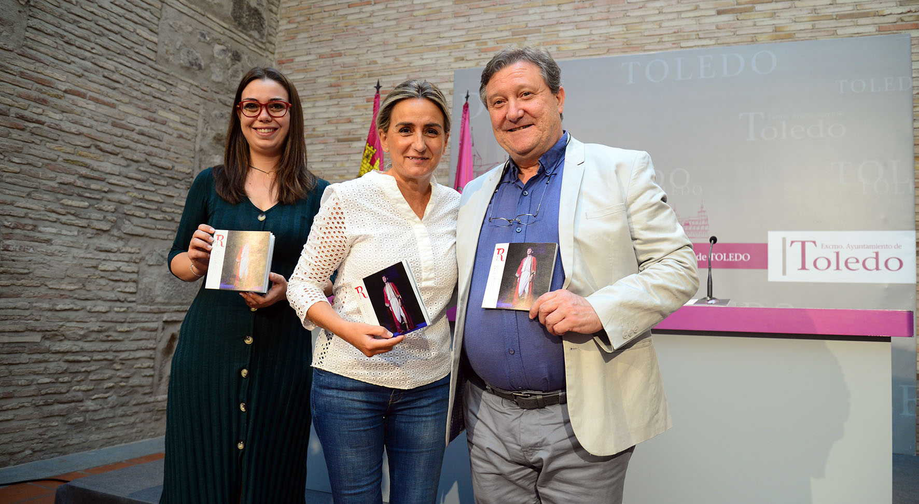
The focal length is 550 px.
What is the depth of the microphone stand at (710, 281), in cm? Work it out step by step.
Edge pixels: (711, 236), (709, 303)
Real span ≈ 35.8 cm
Span in pixels = √((711 - 709)² + (303 - 236)²) = 67 px
Depth = focal length × real span / span in pixels = 550 × 35.8 / 67 = 293.9 cm
